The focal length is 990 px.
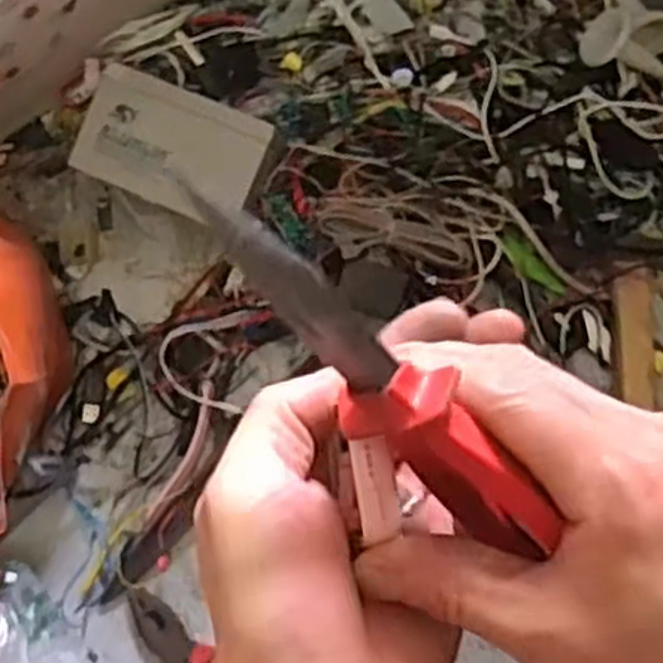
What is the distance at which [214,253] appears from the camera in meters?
0.849

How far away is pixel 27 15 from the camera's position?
72.5 centimetres

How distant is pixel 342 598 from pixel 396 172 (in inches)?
22.37

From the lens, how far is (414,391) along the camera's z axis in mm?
272

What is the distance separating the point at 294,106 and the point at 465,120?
149mm

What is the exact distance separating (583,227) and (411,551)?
22.30 inches

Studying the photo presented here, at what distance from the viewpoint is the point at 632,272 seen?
0.821 metres

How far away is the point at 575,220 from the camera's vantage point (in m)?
0.810

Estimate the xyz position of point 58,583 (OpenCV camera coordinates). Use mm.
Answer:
(-209, 191, 749)

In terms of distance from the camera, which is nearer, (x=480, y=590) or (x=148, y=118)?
(x=480, y=590)

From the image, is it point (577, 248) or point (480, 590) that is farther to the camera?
point (577, 248)

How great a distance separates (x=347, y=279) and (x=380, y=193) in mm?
83

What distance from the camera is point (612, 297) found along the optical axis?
82.4 cm

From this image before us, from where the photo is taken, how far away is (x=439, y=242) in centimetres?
79.8

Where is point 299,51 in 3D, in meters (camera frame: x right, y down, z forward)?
(-0.030, -0.250, 0.870)

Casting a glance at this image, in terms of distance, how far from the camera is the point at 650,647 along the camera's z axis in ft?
0.891

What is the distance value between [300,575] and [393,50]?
66.2 centimetres

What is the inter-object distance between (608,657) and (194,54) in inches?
26.48

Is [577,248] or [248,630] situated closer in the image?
[248,630]

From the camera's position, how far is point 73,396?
78.5 cm

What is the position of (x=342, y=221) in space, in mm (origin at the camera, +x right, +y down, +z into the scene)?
(8, -91, 819)
